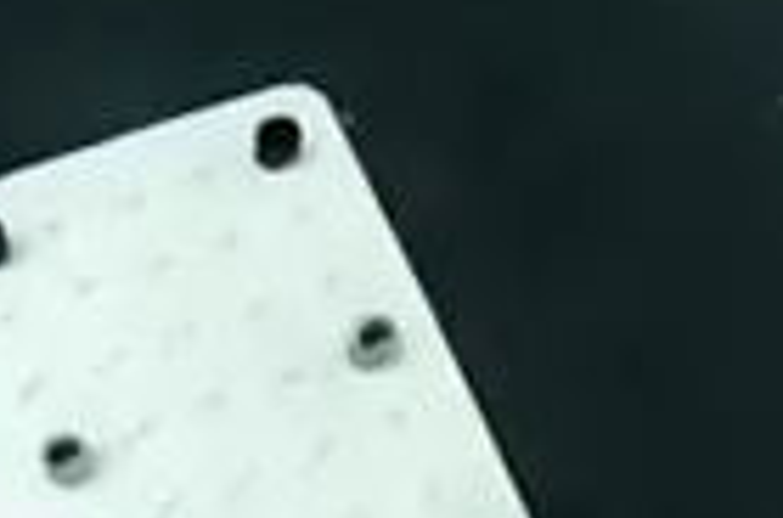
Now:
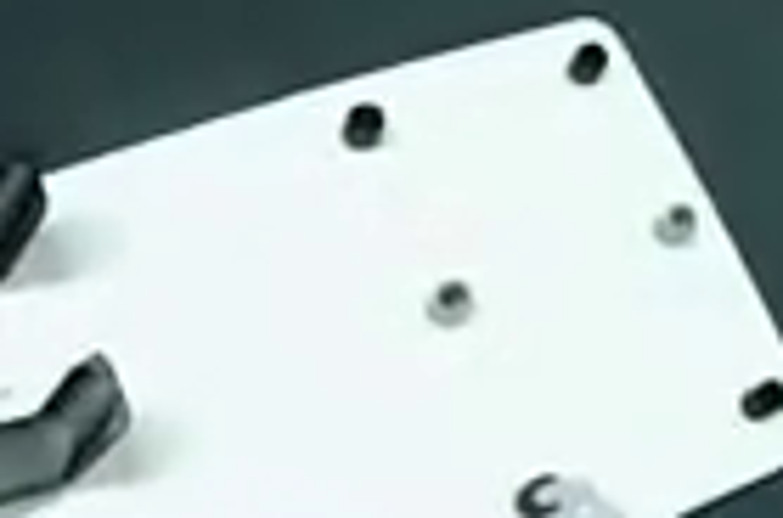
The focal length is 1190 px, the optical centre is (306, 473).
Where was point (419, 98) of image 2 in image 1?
[64, 200]
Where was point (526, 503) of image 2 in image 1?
out of view
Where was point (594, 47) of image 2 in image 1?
[285, 122]
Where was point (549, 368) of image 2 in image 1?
out of view
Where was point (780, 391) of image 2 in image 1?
out of view
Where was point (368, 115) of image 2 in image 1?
out of view
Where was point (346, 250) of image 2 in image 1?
out of view
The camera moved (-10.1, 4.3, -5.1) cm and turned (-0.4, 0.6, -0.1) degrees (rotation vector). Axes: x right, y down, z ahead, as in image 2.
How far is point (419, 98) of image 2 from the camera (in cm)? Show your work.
Match in image 1: (64, 200)
Lens distortion: too large to triangulate
Depth ≈ 35.3 cm
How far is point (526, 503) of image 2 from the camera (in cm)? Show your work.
Match in image 1: out of view, so can't triangulate
Depth ≈ 32.6 cm
